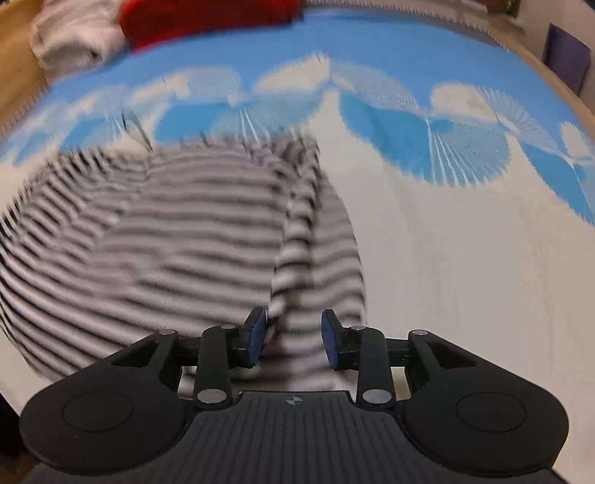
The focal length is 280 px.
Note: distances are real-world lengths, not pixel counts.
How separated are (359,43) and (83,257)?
2.234 ft

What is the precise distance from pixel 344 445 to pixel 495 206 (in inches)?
12.50

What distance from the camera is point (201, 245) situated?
195mm

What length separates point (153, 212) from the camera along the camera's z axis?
220 millimetres

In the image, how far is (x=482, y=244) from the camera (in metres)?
0.234

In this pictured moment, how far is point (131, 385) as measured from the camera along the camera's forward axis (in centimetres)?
5.2

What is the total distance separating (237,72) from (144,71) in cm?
33.6

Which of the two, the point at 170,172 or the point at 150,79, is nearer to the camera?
the point at 170,172

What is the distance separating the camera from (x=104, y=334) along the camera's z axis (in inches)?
6.36

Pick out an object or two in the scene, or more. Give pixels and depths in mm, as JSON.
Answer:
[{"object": "red cloth", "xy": [208, 17], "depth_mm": 609}, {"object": "patterned cloth", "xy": [465, 260], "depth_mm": 226}]

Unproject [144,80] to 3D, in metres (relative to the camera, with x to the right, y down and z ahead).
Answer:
(-0.377, -0.403, 0.529)

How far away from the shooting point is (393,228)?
0.250 metres

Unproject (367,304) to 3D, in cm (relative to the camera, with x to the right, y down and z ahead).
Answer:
(5.5, 4.9, 21.3)

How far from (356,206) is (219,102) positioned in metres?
0.304

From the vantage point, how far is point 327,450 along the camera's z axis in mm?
41

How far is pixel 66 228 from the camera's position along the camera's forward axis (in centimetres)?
22.0

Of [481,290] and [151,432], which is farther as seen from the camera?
[481,290]

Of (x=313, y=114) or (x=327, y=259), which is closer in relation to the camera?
(x=327, y=259)
